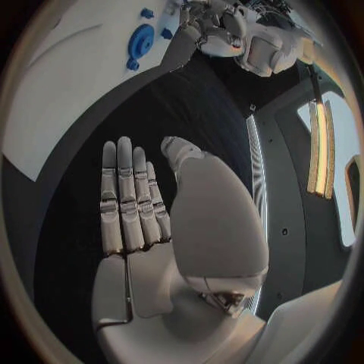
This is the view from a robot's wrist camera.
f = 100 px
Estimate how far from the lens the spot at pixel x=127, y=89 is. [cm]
About 21.6cm from the camera.
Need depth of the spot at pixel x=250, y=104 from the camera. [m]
About 2.044m from the camera.
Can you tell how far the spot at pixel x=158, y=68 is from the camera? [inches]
I'd estimate 10.6in.
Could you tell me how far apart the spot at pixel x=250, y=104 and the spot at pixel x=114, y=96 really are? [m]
I'd say 3.152m.
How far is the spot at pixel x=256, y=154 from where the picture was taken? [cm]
162.9cm.
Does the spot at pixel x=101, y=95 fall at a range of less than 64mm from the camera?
nope
